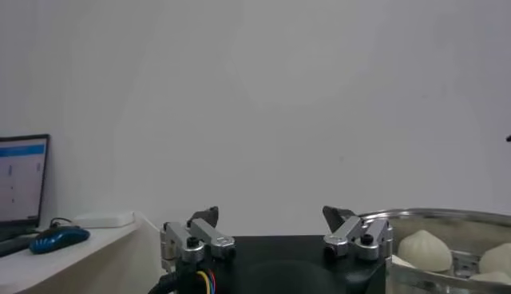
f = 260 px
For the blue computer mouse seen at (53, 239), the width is 3.9 cm.
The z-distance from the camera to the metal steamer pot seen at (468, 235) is 44.7 cm.
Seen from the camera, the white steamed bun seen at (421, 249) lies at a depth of 40.9 cm.
